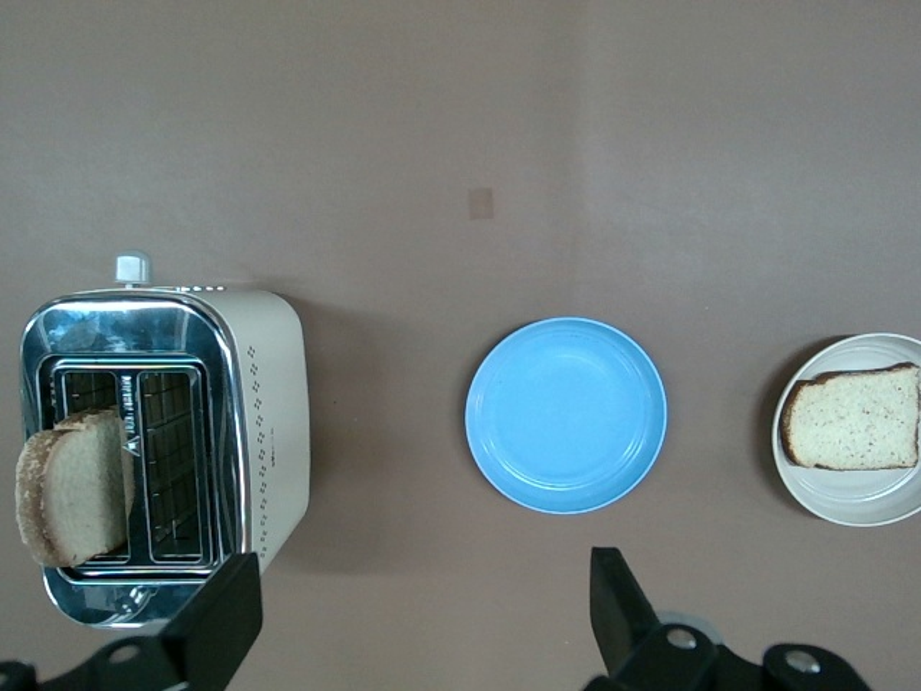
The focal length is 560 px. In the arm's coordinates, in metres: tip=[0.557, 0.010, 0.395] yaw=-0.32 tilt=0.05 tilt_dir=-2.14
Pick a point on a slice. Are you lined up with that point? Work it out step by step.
Slice: at (71, 488)
Spot straight below the gripper: (460, 360)
Error right in the image ≈ -0.253 m
Error up in the image ≈ -0.049 m
Image right, in the arm's axes = (cos(yaw), sin(yaw)) = (cos(-0.32), sin(-0.32)) = (0.949, -0.315)
Image up, in the arm's axes = (-sin(yaw), cos(yaw)) = (0.315, 0.949)
Move = error right * image right + error up * image up = -0.253 * (0.949, -0.315) + (-0.049) * (0.315, 0.949) = (-0.256, 0.033) m
Target = tip + move = (0.557, 0.010) + (-0.256, 0.033) = (0.301, 0.043) m
Length of the move = sqrt((-0.256)^2 + 0.033^2) = 0.258 m
Lined up (within 0.02 m)? 0.258 >= 0.02, so no
